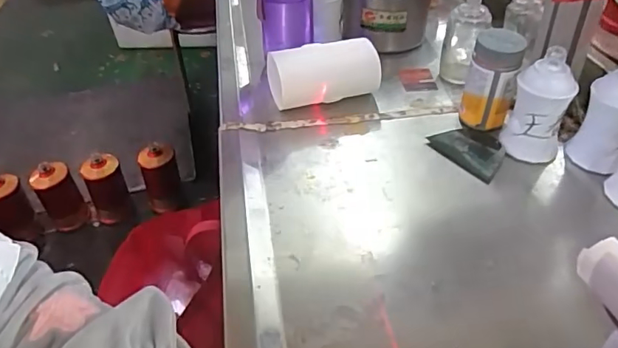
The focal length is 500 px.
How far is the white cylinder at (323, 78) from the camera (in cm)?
62.6
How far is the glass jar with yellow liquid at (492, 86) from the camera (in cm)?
55.9
